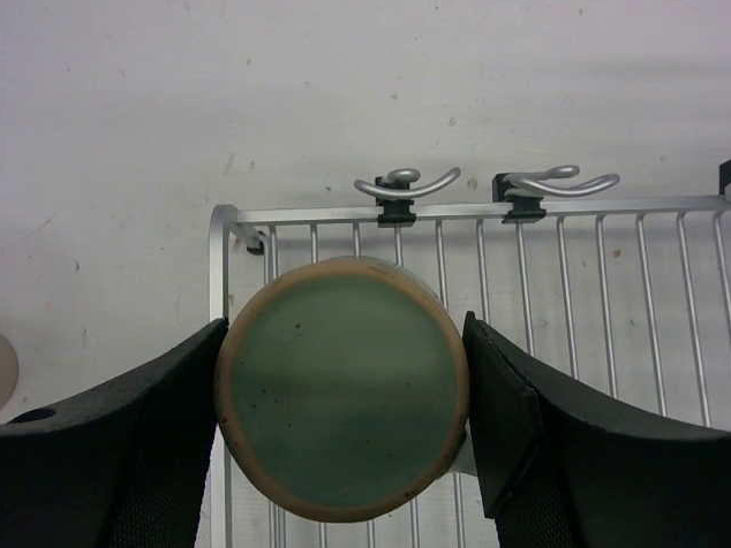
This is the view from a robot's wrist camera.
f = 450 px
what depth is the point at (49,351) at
About 29.2 centimeters.
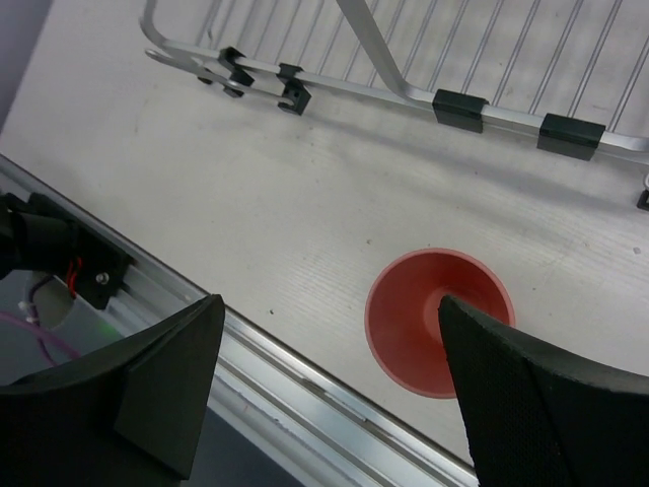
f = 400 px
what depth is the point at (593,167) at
About 28.1 centimeters.
